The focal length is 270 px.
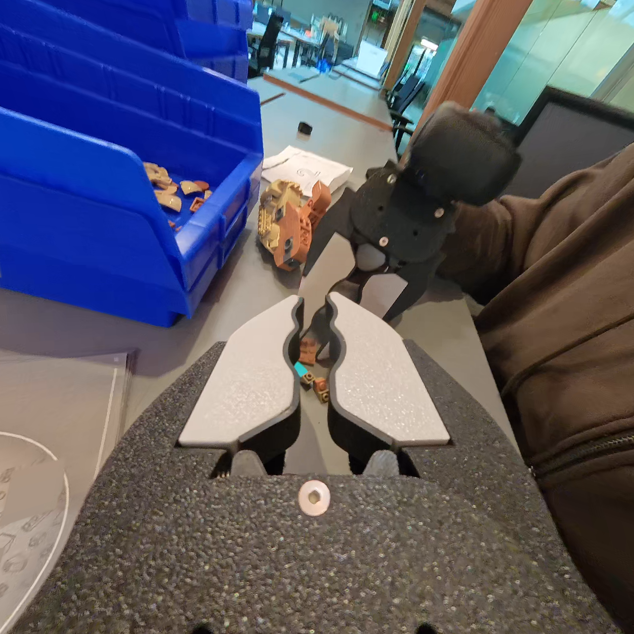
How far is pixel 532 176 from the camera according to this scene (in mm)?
682

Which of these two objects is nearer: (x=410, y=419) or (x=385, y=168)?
(x=410, y=419)

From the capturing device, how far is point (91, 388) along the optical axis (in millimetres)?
160

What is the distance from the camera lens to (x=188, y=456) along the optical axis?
2.39 inches

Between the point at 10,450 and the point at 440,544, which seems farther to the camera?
the point at 10,450

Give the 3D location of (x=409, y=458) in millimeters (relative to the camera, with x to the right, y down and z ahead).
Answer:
(21, 32, 60)

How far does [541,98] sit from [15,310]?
3.247ft

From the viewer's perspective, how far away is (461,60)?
1206 mm

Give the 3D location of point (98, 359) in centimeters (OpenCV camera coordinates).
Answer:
(-14.0, 2.7, 17.0)

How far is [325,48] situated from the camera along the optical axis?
16.152ft

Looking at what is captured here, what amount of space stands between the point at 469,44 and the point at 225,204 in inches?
64.96

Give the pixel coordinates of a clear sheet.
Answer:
(51, 411)

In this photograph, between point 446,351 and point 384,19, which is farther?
point 384,19

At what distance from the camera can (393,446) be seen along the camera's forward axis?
6.3 cm

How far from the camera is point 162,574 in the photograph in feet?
0.14

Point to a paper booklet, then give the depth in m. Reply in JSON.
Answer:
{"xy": [308, 168], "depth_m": 0.489}

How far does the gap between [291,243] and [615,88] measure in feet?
10.56

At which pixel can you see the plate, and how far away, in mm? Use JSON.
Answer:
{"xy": [307, 348], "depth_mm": 227}

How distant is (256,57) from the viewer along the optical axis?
3.12 metres

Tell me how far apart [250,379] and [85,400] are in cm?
14.1
